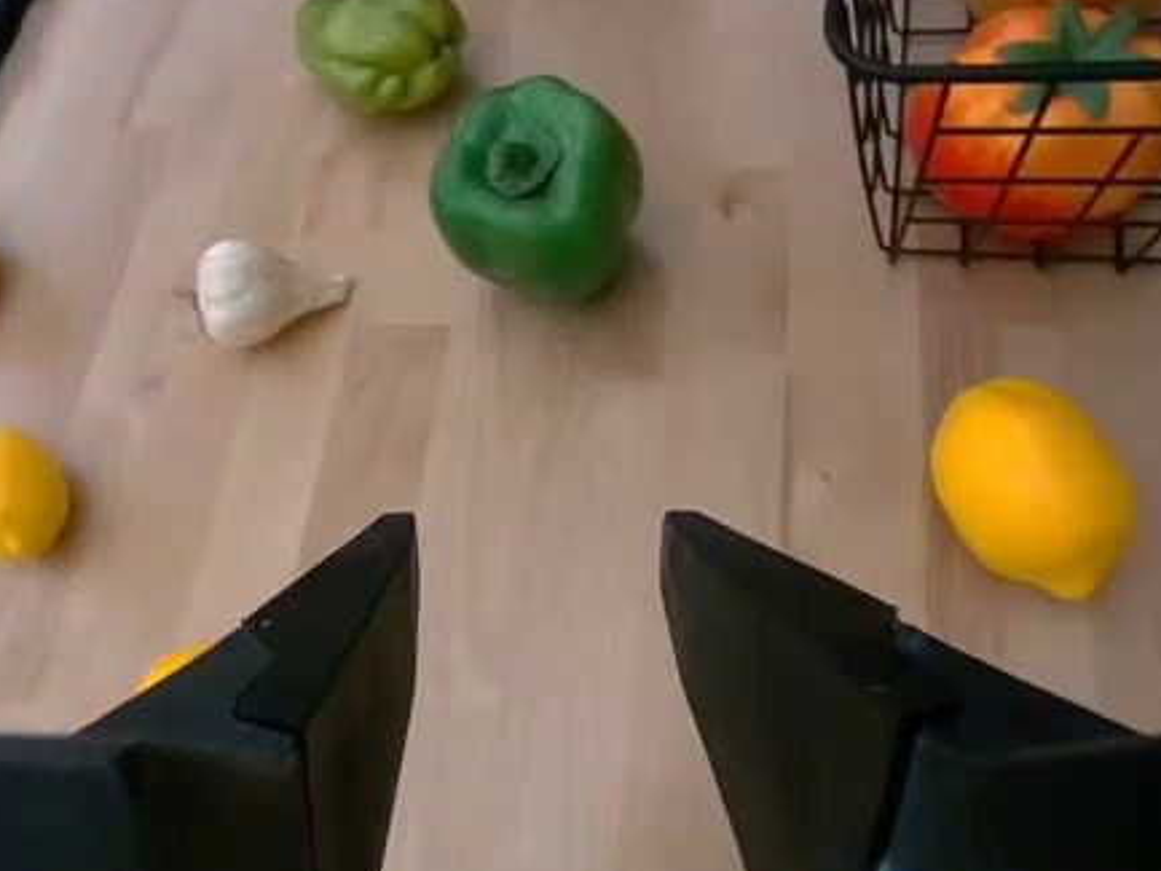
Operator: Is the sign of range_to(the white garlic bulb) minus range_to(the matt yellow lemon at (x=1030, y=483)) positive or negative?
Robot: positive
Operator: To tow the glossy green pepper at (x=537, y=175) over to the matt yellow lemon, which way should the robot drag it, left or right?
Robot: right
Operator: After a quarter turn to the right, which edge would the matt yellow lemon be closer to, the bottom or top?
Robot: bottom
Operator: Going from the bottom of the image toward the top, which do you get to later: the matt yellow lemon or the white garlic bulb?
Robot: the white garlic bulb
Operator: Within the frame, could more equal-width items be lined up side by side to the right of the white garlic bulb than to its left?
Robot: yes
Operator: Which one, the tomato at (x=1060, y=33) or the white garlic bulb, is not the rightmost of the two?
Robot: the white garlic bulb
